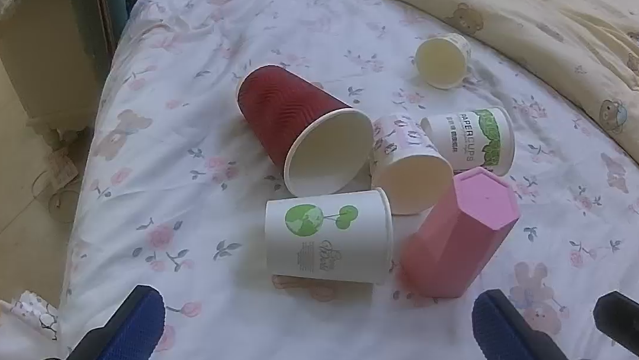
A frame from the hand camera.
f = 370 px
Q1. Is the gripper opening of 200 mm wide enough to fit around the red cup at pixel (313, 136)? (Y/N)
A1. Y

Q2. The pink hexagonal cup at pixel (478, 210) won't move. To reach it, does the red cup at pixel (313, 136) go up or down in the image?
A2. Down

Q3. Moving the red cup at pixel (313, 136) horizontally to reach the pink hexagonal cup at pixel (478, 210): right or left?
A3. Right

